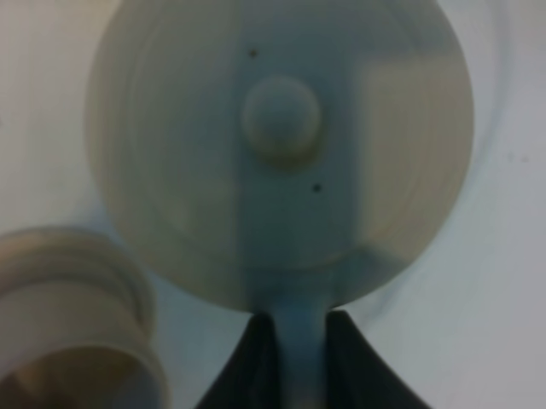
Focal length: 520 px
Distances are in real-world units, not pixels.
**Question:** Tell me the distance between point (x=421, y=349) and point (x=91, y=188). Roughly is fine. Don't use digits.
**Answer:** Two hundred twelve millimetres.

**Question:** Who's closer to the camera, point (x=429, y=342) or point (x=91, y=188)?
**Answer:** Point (x=91, y=188).

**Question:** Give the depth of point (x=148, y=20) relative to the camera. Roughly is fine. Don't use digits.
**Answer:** One hundred fifty-two millimetres.

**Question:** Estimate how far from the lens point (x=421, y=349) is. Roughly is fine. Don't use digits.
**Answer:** Two hundred ninety-eight millimetres.

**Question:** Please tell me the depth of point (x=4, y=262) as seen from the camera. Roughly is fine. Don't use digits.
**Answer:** One hundred fifty-seven millimetres.

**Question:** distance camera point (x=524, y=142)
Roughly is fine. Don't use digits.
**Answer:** Two hundred ninety-one millimetres.

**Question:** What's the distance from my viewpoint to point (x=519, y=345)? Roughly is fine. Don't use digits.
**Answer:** Three hundred fifty-eight millimetres.

